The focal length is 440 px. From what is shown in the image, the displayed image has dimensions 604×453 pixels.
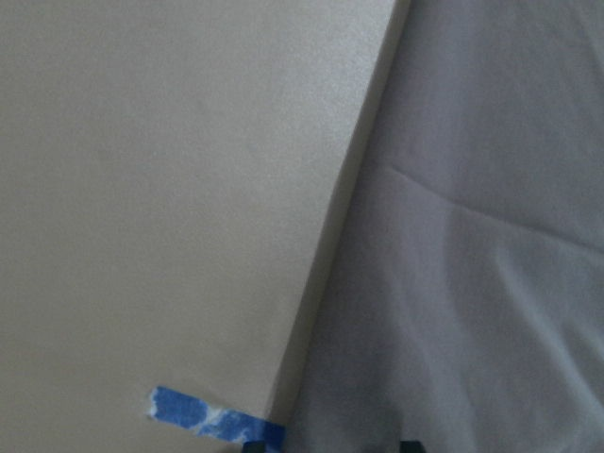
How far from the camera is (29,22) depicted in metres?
0.13

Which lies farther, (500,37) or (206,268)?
(500,37)

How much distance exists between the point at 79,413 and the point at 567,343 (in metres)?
0.22

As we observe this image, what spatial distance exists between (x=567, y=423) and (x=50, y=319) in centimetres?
23.4

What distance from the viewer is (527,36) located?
21.0 cm

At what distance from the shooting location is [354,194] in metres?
0.17

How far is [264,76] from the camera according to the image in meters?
0.16

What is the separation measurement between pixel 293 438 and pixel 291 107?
0.12 metres

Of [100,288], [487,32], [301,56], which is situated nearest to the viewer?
[100,288]

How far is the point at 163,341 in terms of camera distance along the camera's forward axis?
14.5 cm

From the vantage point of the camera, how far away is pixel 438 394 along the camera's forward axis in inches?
7.20

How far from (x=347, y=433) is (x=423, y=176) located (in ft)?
0.35

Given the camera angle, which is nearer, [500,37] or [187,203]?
[187,203]

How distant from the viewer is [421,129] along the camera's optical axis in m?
0.18

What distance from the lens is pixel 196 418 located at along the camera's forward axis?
0.489ft

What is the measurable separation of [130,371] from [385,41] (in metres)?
0.16

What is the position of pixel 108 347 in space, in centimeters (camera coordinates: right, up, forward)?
(-6.1, -3.7, 13.8)

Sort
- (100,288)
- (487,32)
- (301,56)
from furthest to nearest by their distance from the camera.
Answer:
(487,32) > (301,56) > (100,288)

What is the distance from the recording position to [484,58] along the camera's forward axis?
0.654 ft

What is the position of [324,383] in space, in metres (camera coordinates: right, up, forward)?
(0.008, -0.059, 0.167)

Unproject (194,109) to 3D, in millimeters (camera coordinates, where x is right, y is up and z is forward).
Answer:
(-37, 41, 149)

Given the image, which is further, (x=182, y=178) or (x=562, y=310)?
(x=562, y=310)
